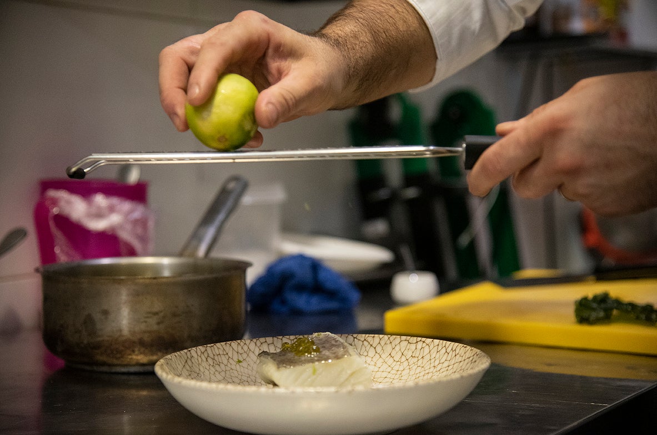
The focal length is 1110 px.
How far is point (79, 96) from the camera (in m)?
1.258
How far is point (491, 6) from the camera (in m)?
1.091
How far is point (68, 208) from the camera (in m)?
1.143
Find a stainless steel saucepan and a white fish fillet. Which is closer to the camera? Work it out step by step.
Stainless steel saucepan: pixel (146, 301), depth ~ 91.4 cm
White fish fillet: pixel (315, 365), depth ~ 80.1 cm
Compare the depths: 80.1 < 91.4
Answer: white fish fillet
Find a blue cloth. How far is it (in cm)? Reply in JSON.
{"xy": [302, 288], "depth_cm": 122.3}
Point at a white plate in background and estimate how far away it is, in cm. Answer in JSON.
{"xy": [337, 251], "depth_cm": 136.3}
